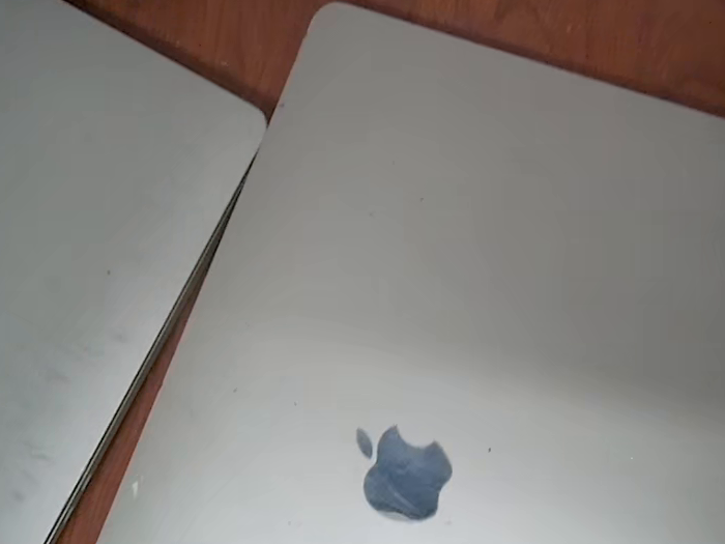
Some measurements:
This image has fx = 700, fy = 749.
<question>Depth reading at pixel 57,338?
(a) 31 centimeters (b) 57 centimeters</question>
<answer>(a) 31 centimeters</answer>
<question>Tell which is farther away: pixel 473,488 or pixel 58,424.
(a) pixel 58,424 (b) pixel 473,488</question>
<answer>(a) pixel 58,424</answer>
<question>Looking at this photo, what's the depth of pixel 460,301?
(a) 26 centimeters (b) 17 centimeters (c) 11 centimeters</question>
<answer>(a) 26 centimeters</answer>
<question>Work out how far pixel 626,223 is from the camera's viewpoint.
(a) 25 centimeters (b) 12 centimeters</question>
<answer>(a) 25 centimeters</answer>
